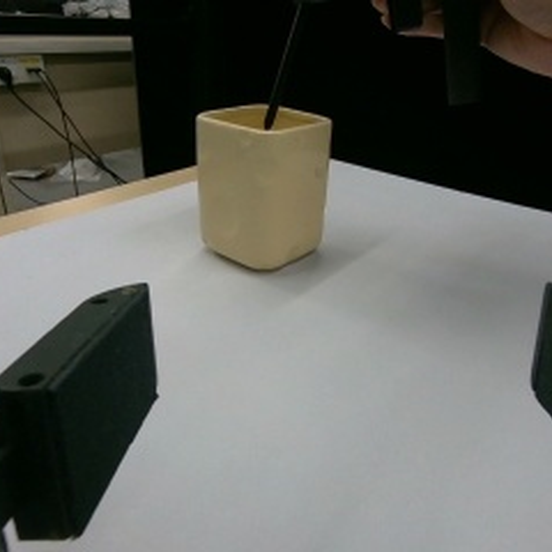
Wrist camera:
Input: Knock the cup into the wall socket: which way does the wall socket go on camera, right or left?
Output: left
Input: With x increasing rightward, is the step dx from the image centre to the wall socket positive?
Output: no
